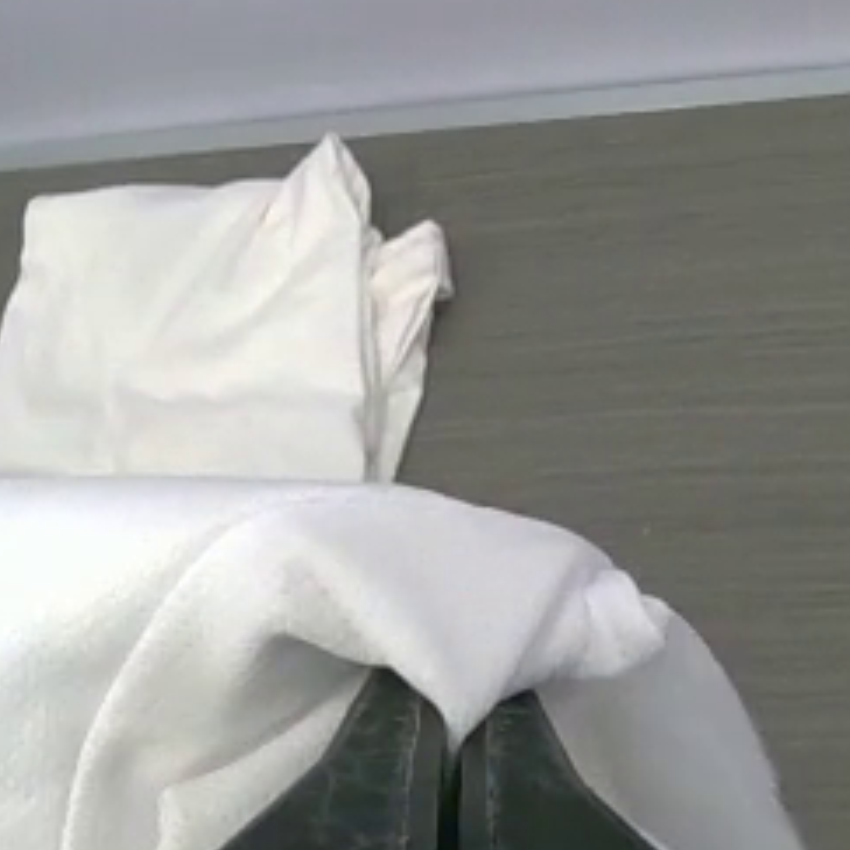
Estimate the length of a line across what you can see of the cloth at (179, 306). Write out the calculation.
True size ≈ 23.1 cm
Endpoints: (8, 303), (431, 311)
Size in the image = √((431 - 8)² + (311 - 303)²) = 423 px
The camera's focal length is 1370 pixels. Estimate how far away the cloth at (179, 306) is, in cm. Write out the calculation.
Distance = focal length × true size / size in the image = 1370 × 23.1 / 423 = 74.8 cm
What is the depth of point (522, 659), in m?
0.129
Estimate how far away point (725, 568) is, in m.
0.624
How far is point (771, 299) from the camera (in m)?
0.686
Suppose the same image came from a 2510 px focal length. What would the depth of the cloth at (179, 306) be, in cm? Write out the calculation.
Distance = focal length × true size / size in the image = 2510 × 23.1 / 423 = 137.1 cm
